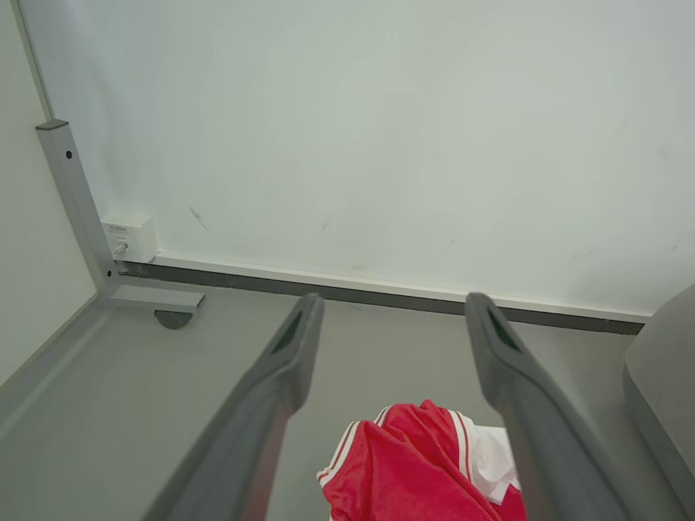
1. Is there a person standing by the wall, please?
No, nobody is there.
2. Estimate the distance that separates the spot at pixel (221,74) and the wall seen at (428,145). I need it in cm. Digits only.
38.3
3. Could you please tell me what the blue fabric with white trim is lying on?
The fabric is red, and it's on the floor.
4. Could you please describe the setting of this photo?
It is an indoor space with a plain grey floor and a pale wall.
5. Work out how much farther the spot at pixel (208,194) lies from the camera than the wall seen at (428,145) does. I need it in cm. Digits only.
11.2
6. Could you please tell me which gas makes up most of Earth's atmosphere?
Nitrogen.
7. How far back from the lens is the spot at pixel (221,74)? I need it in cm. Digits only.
63.8
